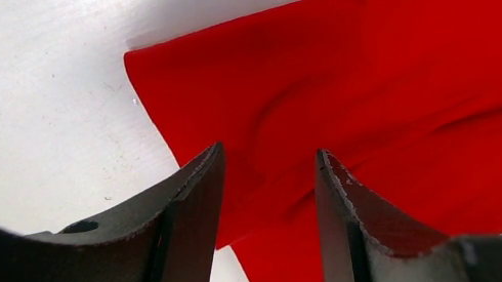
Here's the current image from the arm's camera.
| lens-to-red cloth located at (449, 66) distance (cm) | 23.9 |
| required lateral move for the red cloth | right |
